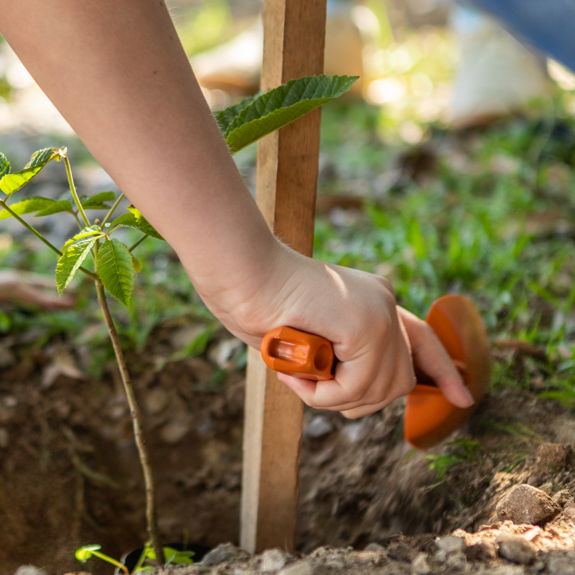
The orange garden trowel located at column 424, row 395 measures 7.7 cm across.
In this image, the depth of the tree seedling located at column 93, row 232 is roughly 46.3 cm.
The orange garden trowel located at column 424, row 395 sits 56.2 cm from the camera.
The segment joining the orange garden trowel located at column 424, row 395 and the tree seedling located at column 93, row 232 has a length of 21.1 cm.
